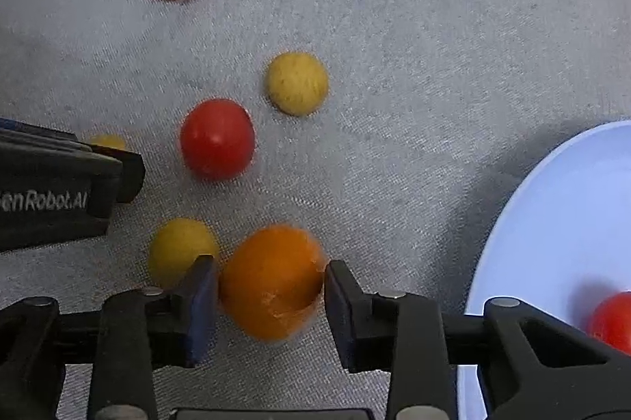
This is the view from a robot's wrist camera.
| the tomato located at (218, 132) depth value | 192 millimetres |
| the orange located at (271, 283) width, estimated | 28 millimetres |
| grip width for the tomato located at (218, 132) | 29 millimetres |
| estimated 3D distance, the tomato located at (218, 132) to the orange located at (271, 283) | 73 millimetres |
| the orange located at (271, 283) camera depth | 137 millimetres |
